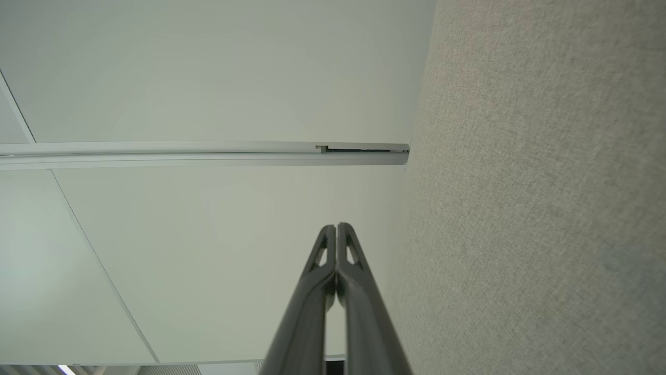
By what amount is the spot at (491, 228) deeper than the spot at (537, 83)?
3.9 centimetres.

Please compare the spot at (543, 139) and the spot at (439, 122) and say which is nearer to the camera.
The spot at (543, 139).

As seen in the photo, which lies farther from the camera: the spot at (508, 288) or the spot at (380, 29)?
The spot at (380, 29).

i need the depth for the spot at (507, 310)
18.1 centimetres.

